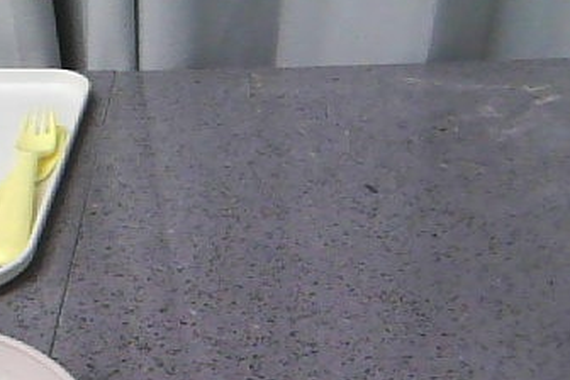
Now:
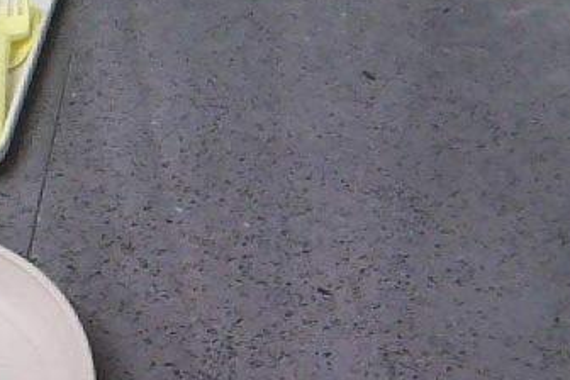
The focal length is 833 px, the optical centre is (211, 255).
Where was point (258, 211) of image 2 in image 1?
[268, 313]
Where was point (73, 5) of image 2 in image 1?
[96, 124]
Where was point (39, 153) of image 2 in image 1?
[62, 259]
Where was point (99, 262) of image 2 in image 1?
[117, 361]
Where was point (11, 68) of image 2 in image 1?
[37, 181]
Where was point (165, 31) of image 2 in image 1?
[180, 147]
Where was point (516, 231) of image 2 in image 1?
[513, 334]
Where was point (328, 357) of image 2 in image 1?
out of view
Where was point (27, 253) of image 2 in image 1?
[49, 352]
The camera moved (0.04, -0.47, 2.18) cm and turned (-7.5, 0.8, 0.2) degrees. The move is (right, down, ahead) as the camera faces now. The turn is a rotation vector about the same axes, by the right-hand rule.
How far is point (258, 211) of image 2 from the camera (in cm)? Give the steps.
Match in image 1: (268, 313)
Lens distortion: small
Corrected for the turn = (268, 313) rotated by (7.5, -0.8, -0.2) degrees = (256, 204)
Parallax in y = 204 - 211 = -7 px, too small to triangulate
Depth by eye: about 37.7 cm
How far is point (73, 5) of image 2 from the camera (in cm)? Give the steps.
Match in image 1: (96, 124)
Lens distortion: small
Corrected for the turn = (96, 124) rotated by (7.5, -0.8, -0.2) degrees = (80, 9)
Parallax in x = 80 - 73 = 7 px, too small to triangulate
Depth by eye: about 53.3 cm
